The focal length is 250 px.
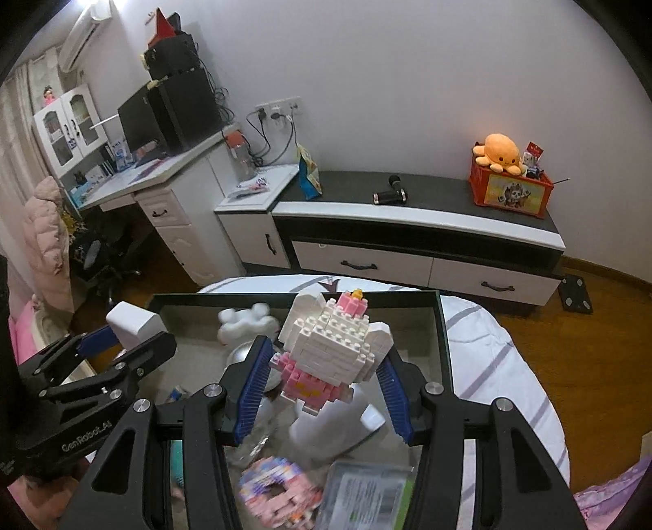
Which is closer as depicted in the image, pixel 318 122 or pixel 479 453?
pixel 479 453

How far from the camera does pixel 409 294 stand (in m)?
0.179

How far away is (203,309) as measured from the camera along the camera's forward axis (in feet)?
0.743

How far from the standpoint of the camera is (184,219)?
912mm

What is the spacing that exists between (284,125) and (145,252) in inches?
64.44

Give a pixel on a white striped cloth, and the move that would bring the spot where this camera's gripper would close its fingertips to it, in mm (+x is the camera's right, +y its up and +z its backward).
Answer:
(489, 359), offset (144, -32, -45)

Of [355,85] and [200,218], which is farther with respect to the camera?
[200,218]

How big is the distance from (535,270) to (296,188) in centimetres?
105.4

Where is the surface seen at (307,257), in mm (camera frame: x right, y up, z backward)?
(-63, 99, -1102)

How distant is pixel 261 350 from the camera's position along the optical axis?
10.1 cm

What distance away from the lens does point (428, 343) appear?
0.186 metres

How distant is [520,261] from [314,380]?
37.57 inches

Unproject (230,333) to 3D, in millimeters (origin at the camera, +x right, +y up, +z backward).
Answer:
(-72, -42, -186)

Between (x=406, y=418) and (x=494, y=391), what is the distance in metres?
0.153

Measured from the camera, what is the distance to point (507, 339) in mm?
185

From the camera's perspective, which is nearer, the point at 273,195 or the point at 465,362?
the point at 465,362

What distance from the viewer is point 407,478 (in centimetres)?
11.0

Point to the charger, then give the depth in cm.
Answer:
(133,322), 12.8 cm

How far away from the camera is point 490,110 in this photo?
2.113 feet
